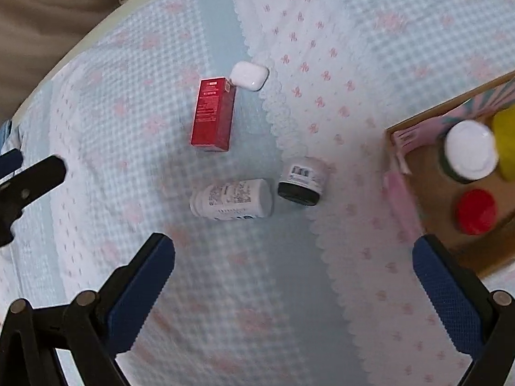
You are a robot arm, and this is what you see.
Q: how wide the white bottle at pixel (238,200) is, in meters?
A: 0.045
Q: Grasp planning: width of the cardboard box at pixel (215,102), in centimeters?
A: 5.4
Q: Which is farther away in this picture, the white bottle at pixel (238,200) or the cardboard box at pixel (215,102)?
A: cardboard box
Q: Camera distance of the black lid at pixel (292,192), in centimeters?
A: 32.1
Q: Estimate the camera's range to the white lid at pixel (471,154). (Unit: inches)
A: 10.2
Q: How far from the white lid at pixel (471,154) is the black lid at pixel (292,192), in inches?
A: 8.1
